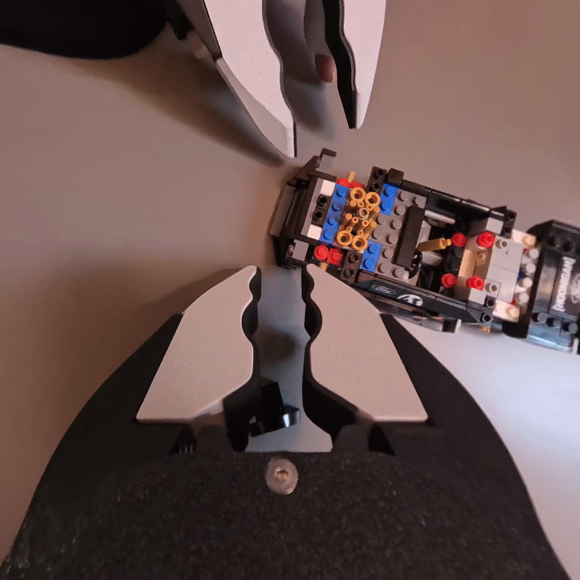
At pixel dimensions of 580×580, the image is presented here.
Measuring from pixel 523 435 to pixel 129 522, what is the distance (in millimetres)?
204

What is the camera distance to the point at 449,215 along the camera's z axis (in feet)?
0.508

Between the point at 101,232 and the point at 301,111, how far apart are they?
0.143 m

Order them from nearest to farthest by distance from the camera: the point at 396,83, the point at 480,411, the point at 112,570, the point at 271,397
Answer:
the point at 112,570
the point at 480,411
the point at 271,397
the point at 396,83

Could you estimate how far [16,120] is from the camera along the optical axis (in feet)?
0.518

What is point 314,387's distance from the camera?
2.79 inches

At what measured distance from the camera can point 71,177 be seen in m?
0.157

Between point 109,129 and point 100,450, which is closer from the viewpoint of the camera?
point 100,450

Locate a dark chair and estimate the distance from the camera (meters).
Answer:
(46,8), 0.147 meters

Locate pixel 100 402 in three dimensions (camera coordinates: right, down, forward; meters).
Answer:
(-0.046, 0.027, 0.065)

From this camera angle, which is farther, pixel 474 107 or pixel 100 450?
pixel 474 107

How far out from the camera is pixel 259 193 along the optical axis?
0.164m

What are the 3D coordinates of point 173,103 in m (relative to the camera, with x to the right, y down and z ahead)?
(-0.073, -0.116, 0.165)

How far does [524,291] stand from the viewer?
5.70 inches

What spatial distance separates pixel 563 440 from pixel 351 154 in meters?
0.209

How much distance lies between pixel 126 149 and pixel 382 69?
170 millimetres

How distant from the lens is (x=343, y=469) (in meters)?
0.051

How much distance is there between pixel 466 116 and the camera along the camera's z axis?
17.7 centimetres
